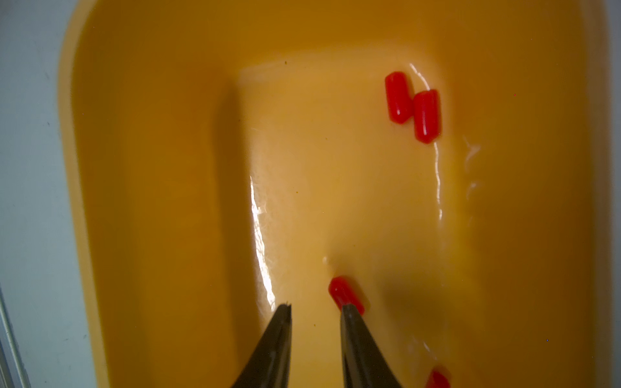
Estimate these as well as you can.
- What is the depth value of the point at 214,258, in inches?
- 5.2 in.
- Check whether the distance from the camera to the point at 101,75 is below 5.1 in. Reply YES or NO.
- YES.
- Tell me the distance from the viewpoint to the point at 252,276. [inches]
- 5.4 in.
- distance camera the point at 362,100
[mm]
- 125 mm.
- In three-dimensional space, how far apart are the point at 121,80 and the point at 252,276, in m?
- 0.111 m.
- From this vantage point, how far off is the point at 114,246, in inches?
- 3.4 in.
